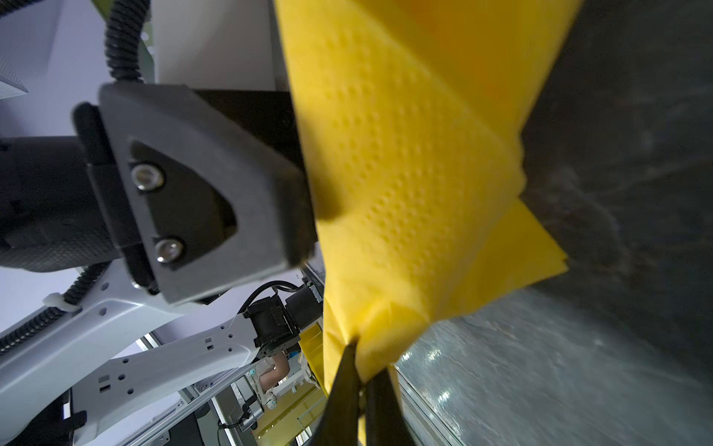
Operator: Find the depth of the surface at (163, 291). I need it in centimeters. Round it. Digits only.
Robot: 8
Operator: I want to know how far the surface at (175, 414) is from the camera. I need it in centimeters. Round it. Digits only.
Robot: 68
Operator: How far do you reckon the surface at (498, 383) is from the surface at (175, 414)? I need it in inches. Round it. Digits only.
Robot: 36
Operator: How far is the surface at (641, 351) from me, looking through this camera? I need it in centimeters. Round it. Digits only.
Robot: 6
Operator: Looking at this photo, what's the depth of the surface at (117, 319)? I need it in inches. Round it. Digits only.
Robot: 8
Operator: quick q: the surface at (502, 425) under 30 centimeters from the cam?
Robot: yes
